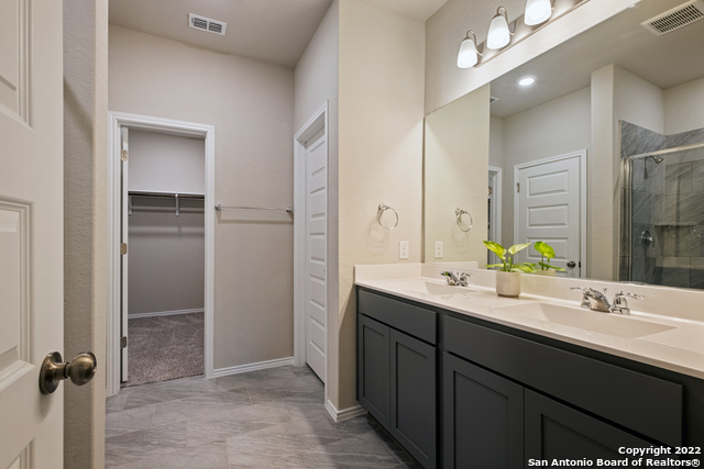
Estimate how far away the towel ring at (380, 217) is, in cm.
194.4
